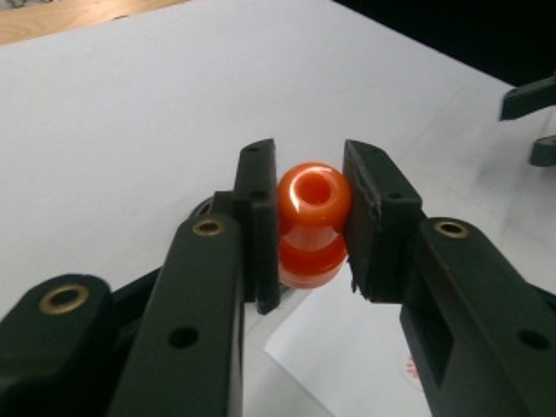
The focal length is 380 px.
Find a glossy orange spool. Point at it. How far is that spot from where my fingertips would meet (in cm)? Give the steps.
Where the fingertips would meet: at (300, 192), depth ≈ 10.8 cm
Glossy orange spool: at (315, 197), depth ≈ 10.6 cm
Ahead = object depth - fingertip depth = 10.6 - 10.8 = -0.2 cm
Right of the fingertips ≈ 0.4 cm
Down from the fingertips ≈ 0.1 cm
Straight-line distance = sqrt(ahead^2 + right^2 + down^2) = sqrt((-0.2)^2 + 0.4^2 + 0.1^2) = 0.5 cm
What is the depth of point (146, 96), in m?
0.29
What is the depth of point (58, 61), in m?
0.29
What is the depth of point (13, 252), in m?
0.18
